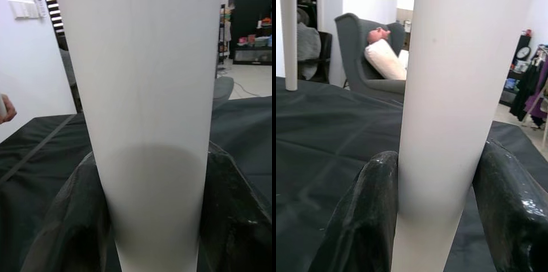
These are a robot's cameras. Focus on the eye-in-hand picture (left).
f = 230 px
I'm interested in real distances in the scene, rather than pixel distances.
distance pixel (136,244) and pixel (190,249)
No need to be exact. About 19 millimetres.
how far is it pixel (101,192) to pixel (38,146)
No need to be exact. About 644 millimetres.
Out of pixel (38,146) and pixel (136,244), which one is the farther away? Pixel (38,146).
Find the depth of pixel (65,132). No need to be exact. About 712 millimetres.
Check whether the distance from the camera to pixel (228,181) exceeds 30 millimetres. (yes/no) Yes.
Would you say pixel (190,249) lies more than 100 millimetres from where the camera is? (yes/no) No.
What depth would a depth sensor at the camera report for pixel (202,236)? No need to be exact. About 74 millimetres.
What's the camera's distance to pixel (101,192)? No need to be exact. About 67 millimetres.
